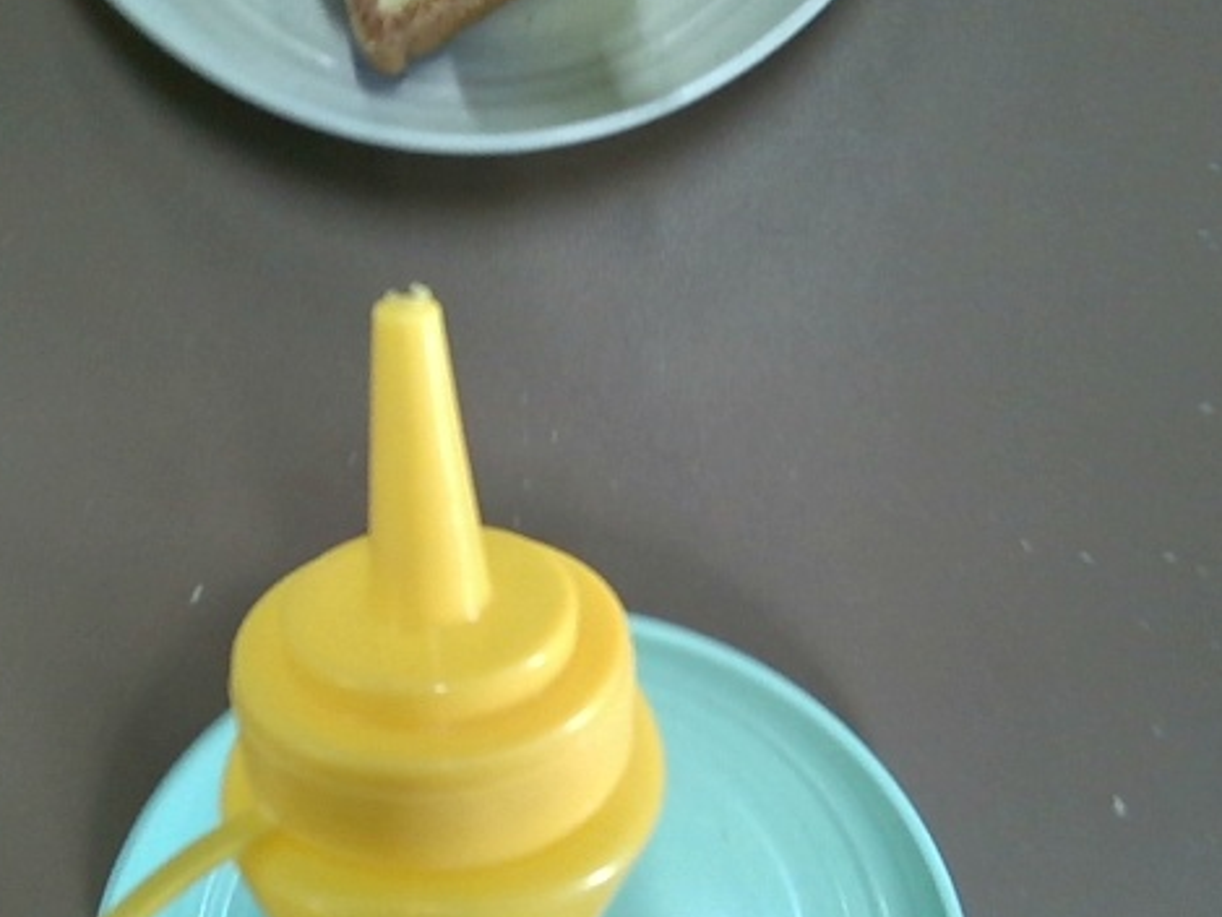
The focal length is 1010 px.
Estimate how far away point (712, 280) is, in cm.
22.7
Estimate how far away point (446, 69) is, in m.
0.213
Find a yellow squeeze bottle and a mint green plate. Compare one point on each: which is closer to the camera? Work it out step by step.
Yellow squeeze bottle: at (449, 751), depth ~ 9.0 cm
Mint green plate: at (785, 915), depth ~ 23.8 cm
Depths: 9.0 < 23.8
Closer: yellow squeeze bottle
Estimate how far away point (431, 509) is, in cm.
9.4
